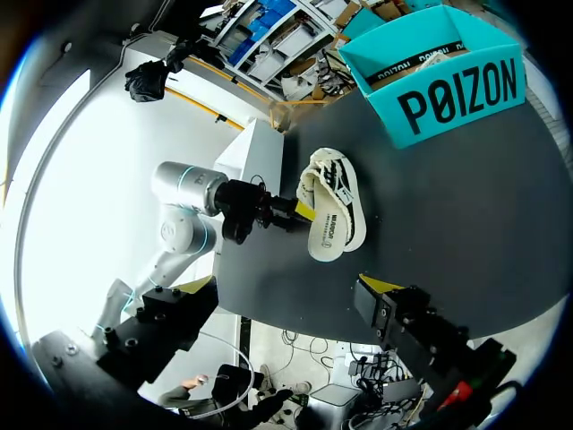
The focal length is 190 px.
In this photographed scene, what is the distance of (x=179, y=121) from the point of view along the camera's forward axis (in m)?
1.596

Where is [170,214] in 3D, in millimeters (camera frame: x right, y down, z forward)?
(-252, 3, 351)

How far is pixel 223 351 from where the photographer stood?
1403 millimetres

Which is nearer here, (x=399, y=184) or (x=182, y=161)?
(x=399, y=184)

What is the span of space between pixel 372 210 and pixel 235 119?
2.365m

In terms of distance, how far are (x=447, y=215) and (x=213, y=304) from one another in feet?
1.106

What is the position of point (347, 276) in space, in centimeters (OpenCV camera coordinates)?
(11.7, 12.2, 33.9)

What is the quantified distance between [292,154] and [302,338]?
126.3 cm

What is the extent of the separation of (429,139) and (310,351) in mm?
1402

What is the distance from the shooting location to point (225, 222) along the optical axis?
32.7cm

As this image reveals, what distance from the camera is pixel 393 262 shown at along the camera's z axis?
0.281 m

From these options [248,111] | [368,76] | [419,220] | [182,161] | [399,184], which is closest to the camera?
[419,220]

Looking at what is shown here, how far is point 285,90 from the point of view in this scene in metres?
2.205

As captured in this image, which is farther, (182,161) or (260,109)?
(260,109)

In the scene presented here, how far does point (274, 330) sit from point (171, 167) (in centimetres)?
152.5

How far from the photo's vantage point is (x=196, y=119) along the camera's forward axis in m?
1.746

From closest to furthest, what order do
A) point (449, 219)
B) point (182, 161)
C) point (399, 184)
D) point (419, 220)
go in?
point (449, 219) < point (419, 220) < point (399, 184) < point (182, 161)

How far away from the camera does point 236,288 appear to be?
624 millimetres

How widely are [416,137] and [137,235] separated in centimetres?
177.4

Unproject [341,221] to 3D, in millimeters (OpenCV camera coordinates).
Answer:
(90, 14, 306)

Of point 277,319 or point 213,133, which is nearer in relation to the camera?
point 277,319

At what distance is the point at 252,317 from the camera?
20.01 inches

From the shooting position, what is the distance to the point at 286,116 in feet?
7.181
